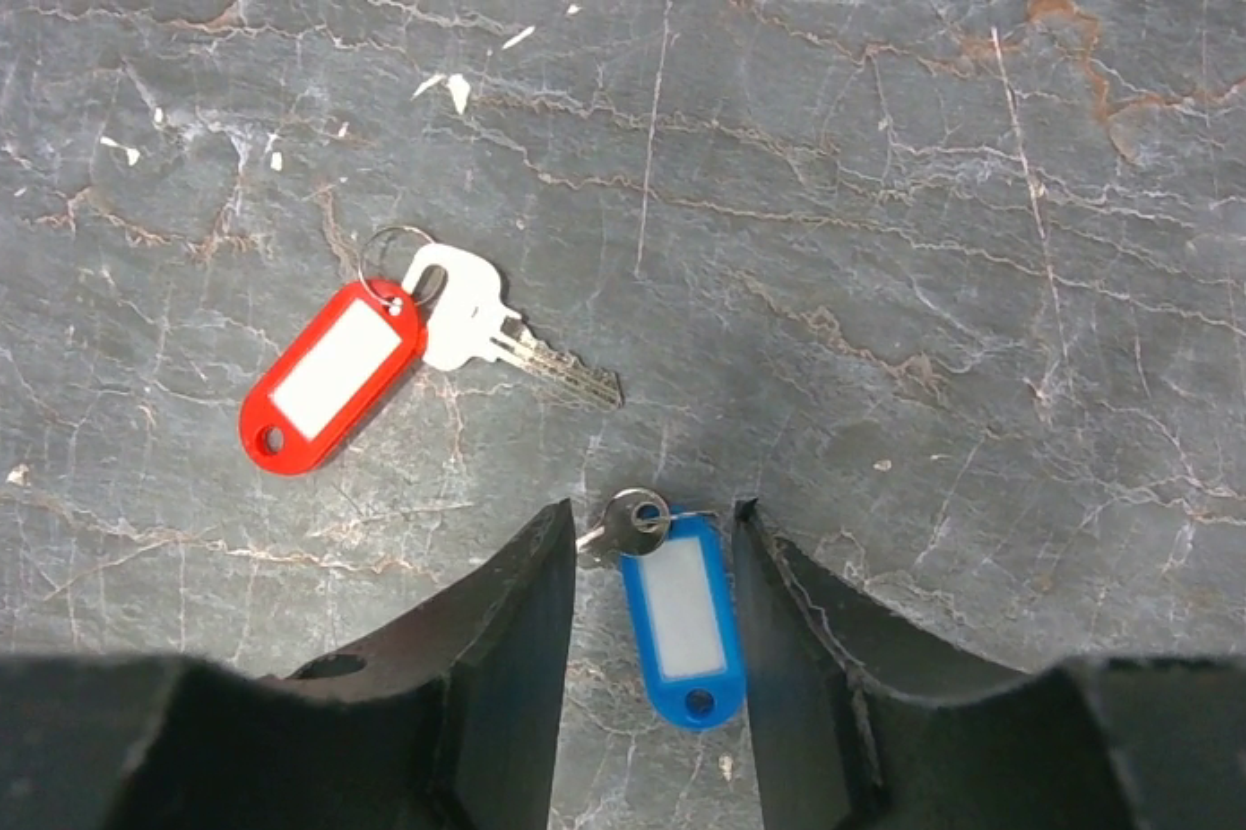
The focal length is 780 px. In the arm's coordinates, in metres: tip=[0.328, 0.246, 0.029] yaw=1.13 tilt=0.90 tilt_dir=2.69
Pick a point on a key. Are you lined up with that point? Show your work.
Key: pixel (477, 330)
Spot straight below the gripper: (652, 511)
Error right in the picture ≈ -0.037 m
Error up in the picture ≈ 0.039 m
Picture right, in the arm's axes = (cos(yaw), sin(yaw)) = (cos(1.13), sin(1.13)) = (0.427, 0.904)
Picture up, in the arm's axes = (-sin(yaw), cos(yaw)) = (-0.904, 0.427)
Move = error right · picture right + error up · picture up = -0.037 · (0.427, 0.904) + 0.039 · (-0.904, 0.427) = (-0.051, -0.017) m
New position = tip + move = (0.328, 0.246) + (-0.051, -0.017) = (0.277, 0.229) m
Distance to move = √((-0.051)² + (-0.017)²) = 0.054 m
Lined up (within 0.02 m)? 0.054 ≥ 0.02, so no
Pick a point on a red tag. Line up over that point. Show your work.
Red tag: pixel (361, 341)
Spot straight below the gripper: (652, 511)
Error right in the picture ≈ -0.061 m
Error up in the picture ≈ 0.036 m
Picture right, in the arm's axes = (cos(yaw), sin(yaw)) = (cos(1.13), sin(1.13)) = (0.427, 0.904)
Picture up, in the arm's axes = (-sin(yaw), cos(yaw)) = (-0.904, 0.427)
Move = error right · picture right + error up · picture up = -0.061 · (0.427, 0.904) + 0.036 · (-0.904, 0.427) = (-0.059, -0.040) m
New position = tip + move = (0.328, 0.246) + (-0.059, -0.040) = (0.269, 0.206) m
Distance to move = √((-0.059)² + (-0.040)²) = 0.071 m
Lined up to begin with (within 0.02 m)? 0.071 ≥ 0.02, so no
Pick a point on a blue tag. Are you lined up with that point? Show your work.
Blue tag: pixel (673, 578)
Spot straight below the gripper: (652, 511)
Error right in the picture ≈ 0.005 m
Error up in the picture ≈ -0.014 m
Picture right, in the arm's axes = (cos(yaw), sin(yaw)) = (cos(1.13), sin(1.13)) = (0.427, 0.904)
Picture up, in the arm's axes = (-sin(yaw), cos(yaw)) = (-0.904, 0.427)
Move = error right · picture right + error up · picture up = 0.005 · (0.427, 0.904) + (-0.014) · (-0.904, 0.427) = (0.015, -0.001) m
New position = tip + move = (0.328, 0.246) + (0.015, -0.001) = (0.343, 0.245) m
Distance to move = √(0.015² + (-0.001)²) = 0.015 m
Lined up (within 0.02 m)? 0.015 < 0.02, so yes
